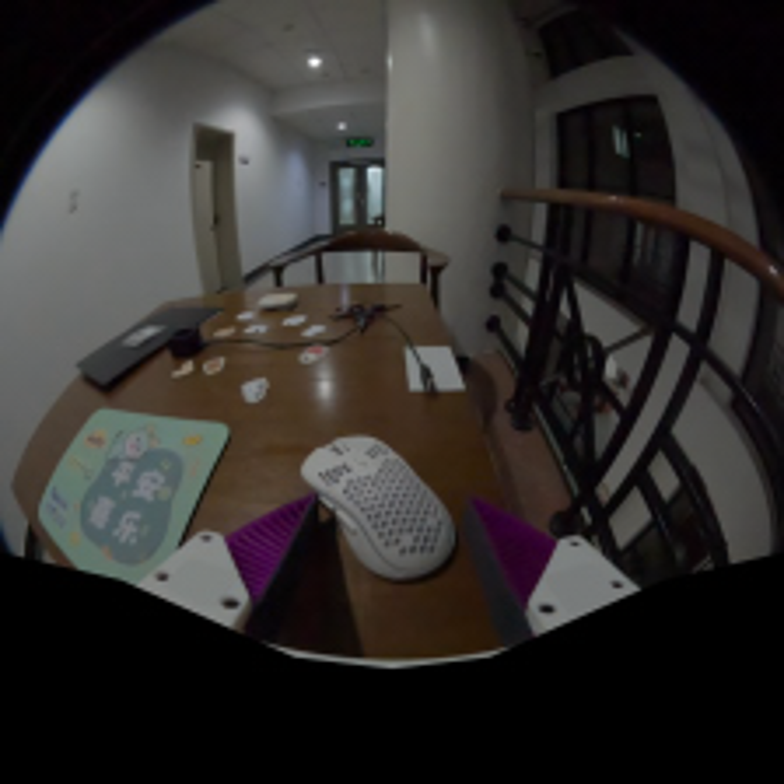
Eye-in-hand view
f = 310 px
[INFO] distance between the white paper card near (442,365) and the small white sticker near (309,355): 171 mm
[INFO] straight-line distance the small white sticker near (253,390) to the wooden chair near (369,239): 1132 mm
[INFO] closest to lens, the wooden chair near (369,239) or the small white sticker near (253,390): The small white sticker
